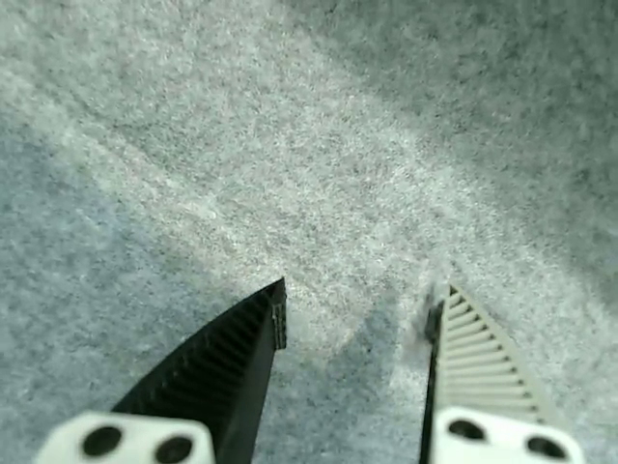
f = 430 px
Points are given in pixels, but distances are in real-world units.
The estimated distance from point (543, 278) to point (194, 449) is fourteen centimetres.
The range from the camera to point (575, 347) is seventeen centimetres.
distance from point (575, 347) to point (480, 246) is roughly six centimetres
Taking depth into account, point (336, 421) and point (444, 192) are nine centimetres apart.
